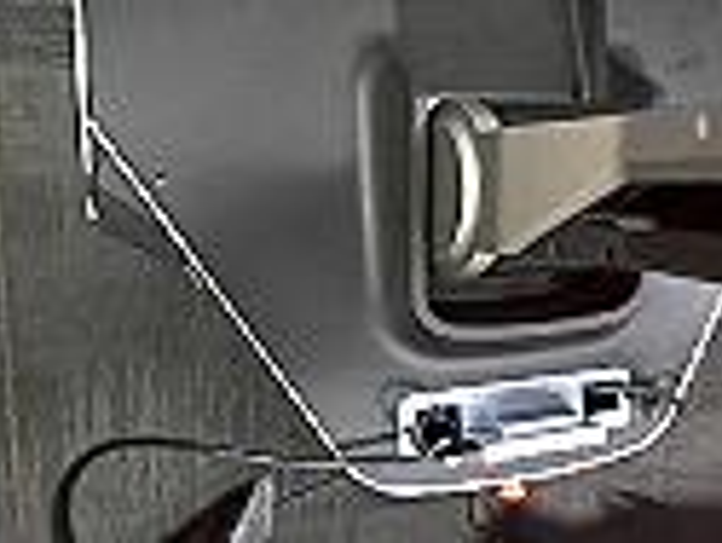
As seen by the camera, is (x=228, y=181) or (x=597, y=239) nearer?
(x=597, y=239)

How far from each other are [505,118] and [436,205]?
0.072m

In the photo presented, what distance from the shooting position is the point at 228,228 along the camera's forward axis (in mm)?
365

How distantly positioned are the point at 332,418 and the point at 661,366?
1.033 ft

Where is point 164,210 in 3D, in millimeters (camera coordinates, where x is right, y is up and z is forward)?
(-136, 42, 353)

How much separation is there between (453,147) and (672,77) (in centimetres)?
27.4

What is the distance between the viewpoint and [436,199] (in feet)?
1.205

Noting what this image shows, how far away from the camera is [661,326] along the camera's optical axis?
0.485 meters

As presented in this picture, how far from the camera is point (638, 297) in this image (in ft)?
1.447

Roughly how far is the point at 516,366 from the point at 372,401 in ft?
0.422

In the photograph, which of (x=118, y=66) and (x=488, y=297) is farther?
(x=488, y=297)

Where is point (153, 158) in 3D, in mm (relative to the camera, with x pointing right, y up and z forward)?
(-143, 77, 351)

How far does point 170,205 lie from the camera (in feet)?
1.163

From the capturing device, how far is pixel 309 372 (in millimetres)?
384

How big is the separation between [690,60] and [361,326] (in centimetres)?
38.7

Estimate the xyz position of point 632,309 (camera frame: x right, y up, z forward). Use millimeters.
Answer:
(225, -32, 441)

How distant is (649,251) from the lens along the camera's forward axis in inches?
9.55

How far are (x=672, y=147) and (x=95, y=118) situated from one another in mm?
332

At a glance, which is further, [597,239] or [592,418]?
[592,418]

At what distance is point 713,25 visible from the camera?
0.494 metres

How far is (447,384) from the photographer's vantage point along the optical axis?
16.61 inches
